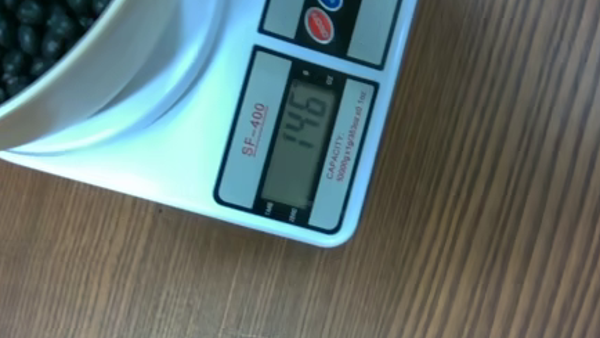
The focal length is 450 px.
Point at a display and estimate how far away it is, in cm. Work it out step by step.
Location: (308, 107)
Opposite edges: (284, 203), (314, 85)
Apparent size = sqrt((314 - 284)^2 + (203 - 85)^2) = 122 px
Real size: about 5.1 cm
Distance from the camera = focal length * real size / apparent size = 450 * 5.1 / 122 = 18.8 cm
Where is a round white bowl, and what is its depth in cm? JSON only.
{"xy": [97, 68], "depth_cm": 11.6}
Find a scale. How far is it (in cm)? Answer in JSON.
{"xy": [235, 137], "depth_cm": 18.6}
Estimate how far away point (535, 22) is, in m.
0.20
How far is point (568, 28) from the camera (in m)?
0.20
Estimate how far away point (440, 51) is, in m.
0.20
